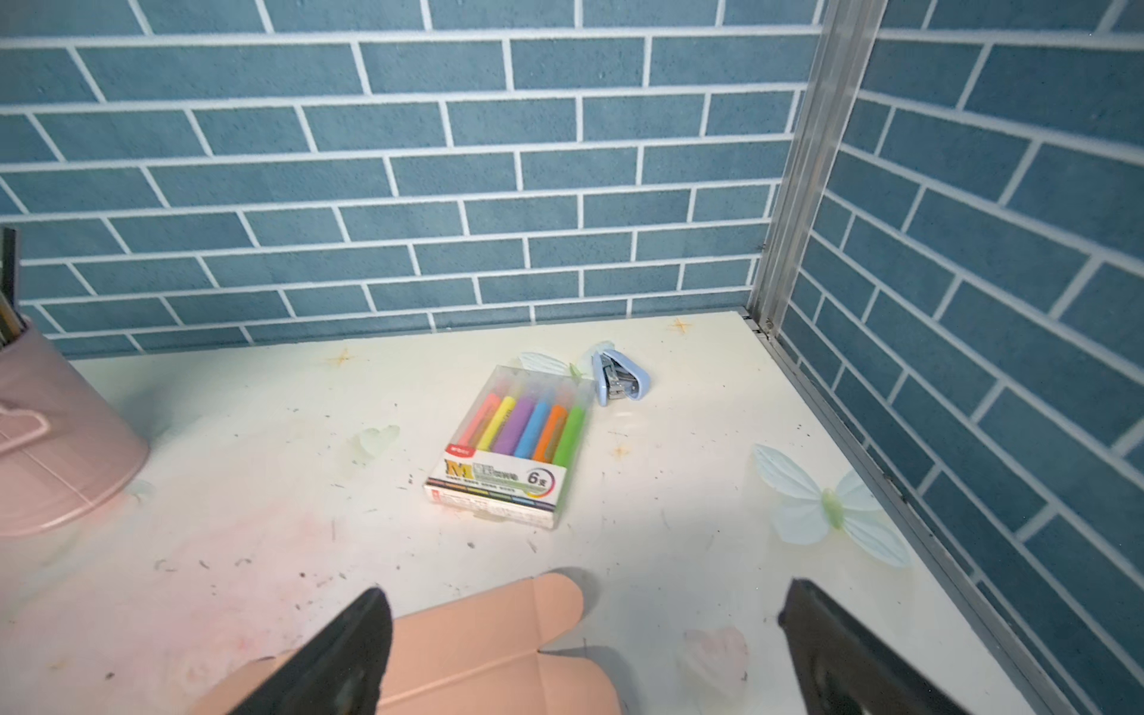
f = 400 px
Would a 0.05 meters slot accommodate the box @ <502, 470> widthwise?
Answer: no
